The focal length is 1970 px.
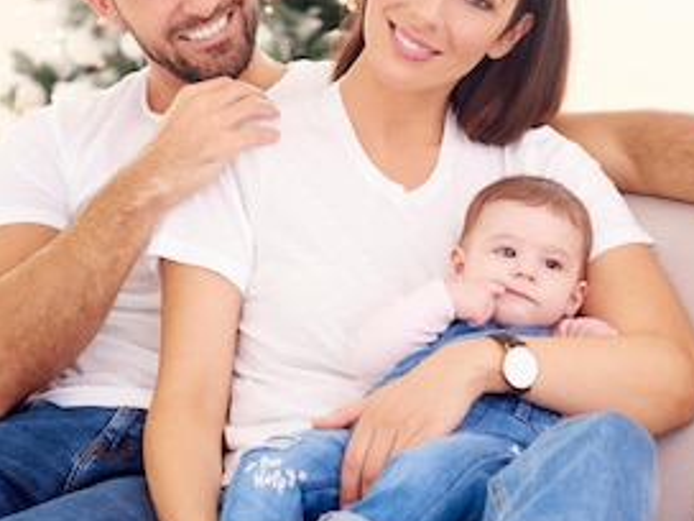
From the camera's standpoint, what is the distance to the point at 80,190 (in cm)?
248

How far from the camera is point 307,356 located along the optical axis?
2.21 meters

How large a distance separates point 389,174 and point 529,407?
1.18 feet

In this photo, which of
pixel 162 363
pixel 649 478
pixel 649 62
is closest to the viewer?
pixel 649 478

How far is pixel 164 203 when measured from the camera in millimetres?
2204

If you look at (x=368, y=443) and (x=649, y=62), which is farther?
(x=649, y=62)

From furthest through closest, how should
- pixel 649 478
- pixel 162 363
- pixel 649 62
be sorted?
pixel 649 62, pixel 162 363, pixel 649 478

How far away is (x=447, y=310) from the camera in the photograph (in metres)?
2.14

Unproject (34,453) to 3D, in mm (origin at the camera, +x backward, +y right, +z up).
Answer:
(-2254, -353, -217)

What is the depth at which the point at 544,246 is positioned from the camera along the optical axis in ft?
7.14

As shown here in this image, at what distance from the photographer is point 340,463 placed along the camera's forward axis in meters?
2.04

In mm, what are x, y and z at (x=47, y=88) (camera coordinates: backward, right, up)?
(-4747, -719, 413)

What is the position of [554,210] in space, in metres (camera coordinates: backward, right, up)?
(-2.18, 0.23, 0.06)

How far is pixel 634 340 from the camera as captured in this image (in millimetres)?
2133

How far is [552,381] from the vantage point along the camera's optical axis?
6.75 ft

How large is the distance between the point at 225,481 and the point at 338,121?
1.50ft

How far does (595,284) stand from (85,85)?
99.9 inches

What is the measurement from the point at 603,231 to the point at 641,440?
1.61ft

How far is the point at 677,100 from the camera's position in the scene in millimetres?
7298

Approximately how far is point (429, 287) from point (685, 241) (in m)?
0.38

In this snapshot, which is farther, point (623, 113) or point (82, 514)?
point (623, 113)

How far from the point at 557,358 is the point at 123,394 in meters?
0.57

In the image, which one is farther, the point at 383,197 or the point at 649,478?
the point at 383,197
